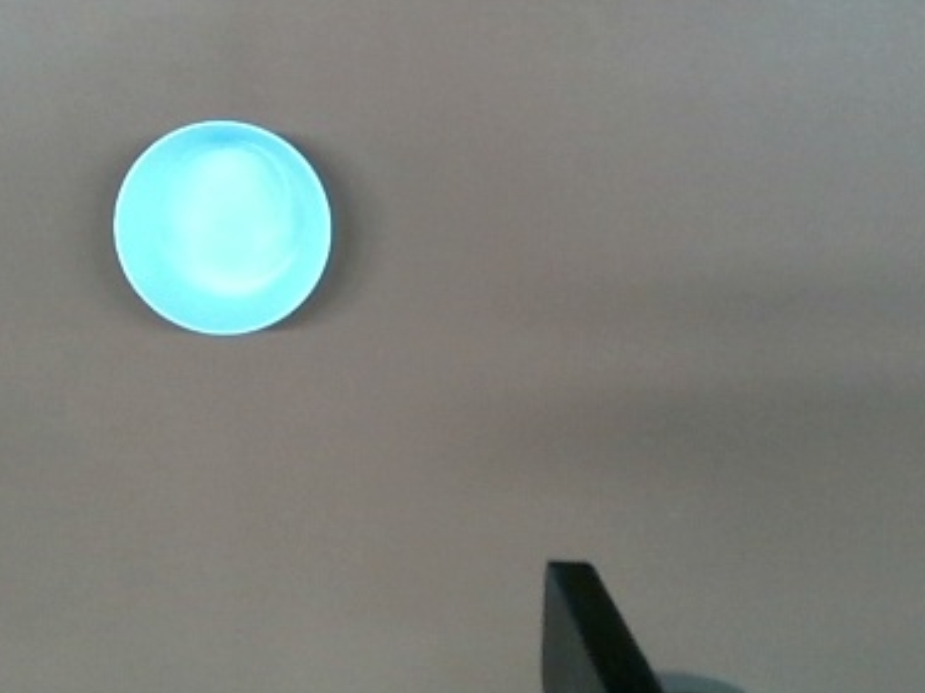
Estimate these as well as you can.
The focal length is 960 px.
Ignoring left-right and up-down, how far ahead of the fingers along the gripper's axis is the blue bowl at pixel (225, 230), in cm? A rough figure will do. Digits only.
41
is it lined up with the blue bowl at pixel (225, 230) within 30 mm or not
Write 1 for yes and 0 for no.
0
